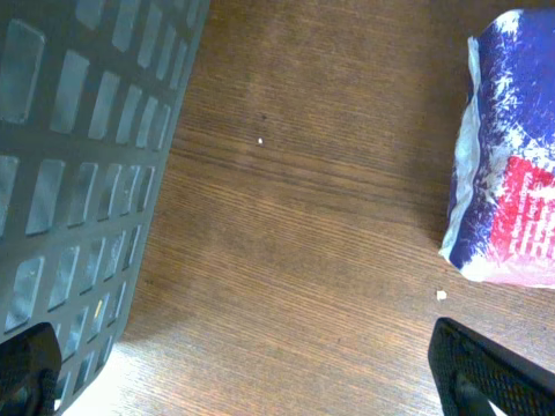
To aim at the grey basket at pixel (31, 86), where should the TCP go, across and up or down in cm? left 6.4; up 5.6
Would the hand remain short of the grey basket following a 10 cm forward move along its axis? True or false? False.
